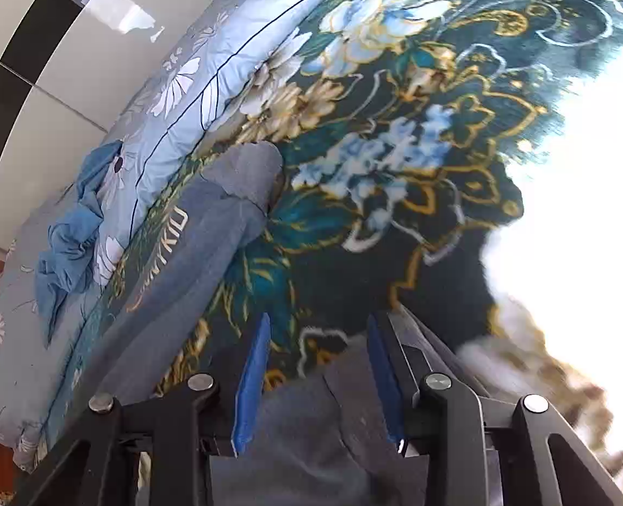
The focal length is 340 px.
Question: Camera distance of the crumpled blue garment at pixel column 72, row 235? Measure in centimetres. Round it.
Answer: roughly 51 cm

Question: Estimate, in the real 3D scene, the distance from the blanket at pixel column 399, row 131 to the trouser leg at pixel column 187, row 256. Measure in centimetres. Round it.
Answer: roughly 21 cm

Question: By what amount is the light floral duvet at pixel column 219, row 61 deeper than the blanket at pixel column 399, row 131? Measure in centimetres. Round it.
Answer: roughly 18 cm

Question: So which is further, pixel column 153, row 194 or the ribbed cuff at pixel column 246, row 175?
Answer: pixel column 153, row 194

Question: Where along the depth axis is the trouser leg at pixel column 187, row 256, counting from the camera? Measure in centimetres. Round it.
Answer: roughly 30 cm

Question: Relative to the camera, is pixel column 183, row 114 nearer than pixel column 300, row 347? True or false?
Answer: false

